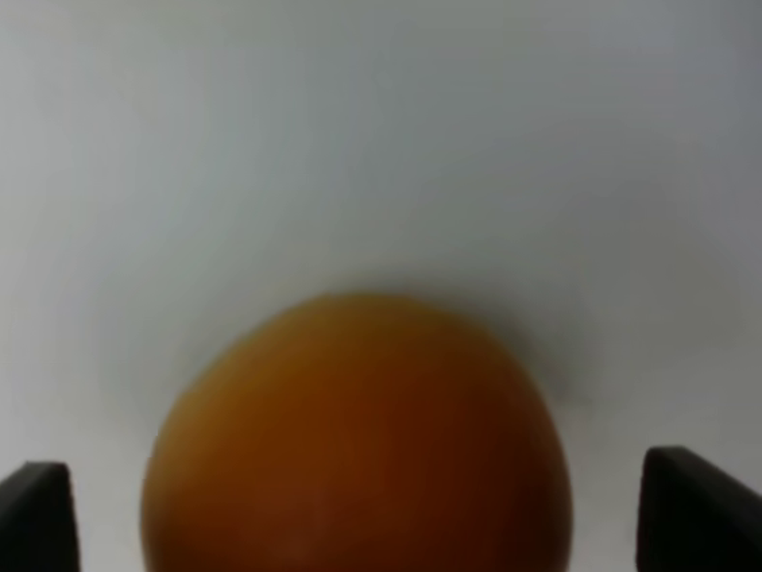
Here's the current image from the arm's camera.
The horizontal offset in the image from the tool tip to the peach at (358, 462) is 1 mm to the left.
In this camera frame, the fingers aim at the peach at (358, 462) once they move up.
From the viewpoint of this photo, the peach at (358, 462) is 103 mm away.
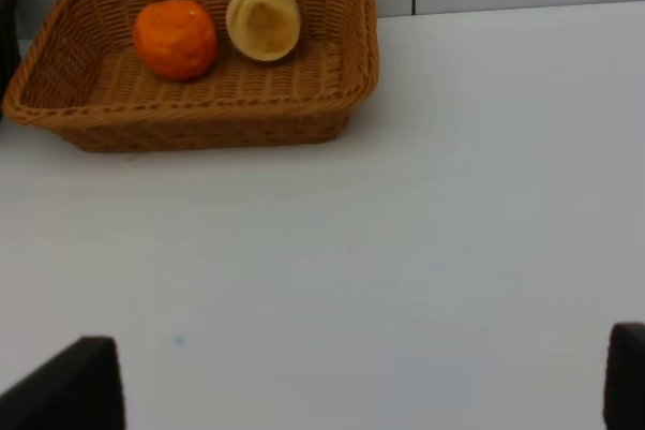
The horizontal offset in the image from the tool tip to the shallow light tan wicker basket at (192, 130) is 124 mm to the left.
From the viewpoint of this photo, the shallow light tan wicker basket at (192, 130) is 524 mm away.
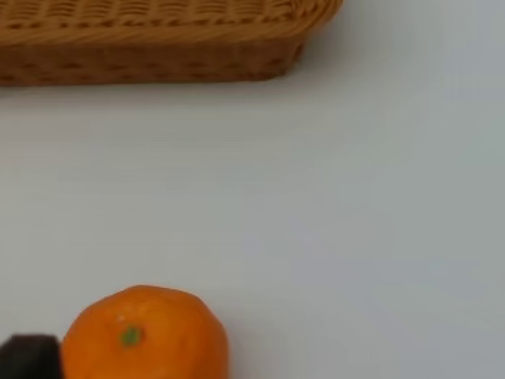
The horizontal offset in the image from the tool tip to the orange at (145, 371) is 80 mm to the left.
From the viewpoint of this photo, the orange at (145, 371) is 356 mm away.
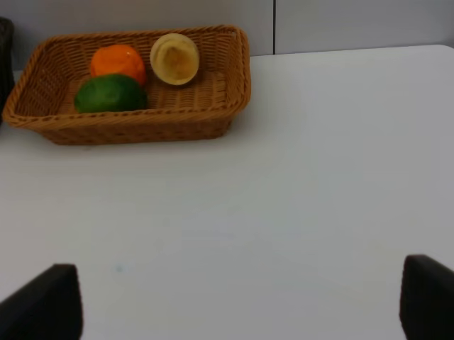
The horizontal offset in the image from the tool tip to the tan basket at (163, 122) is 73 mm to the left.
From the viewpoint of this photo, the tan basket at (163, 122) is 478 mm away.
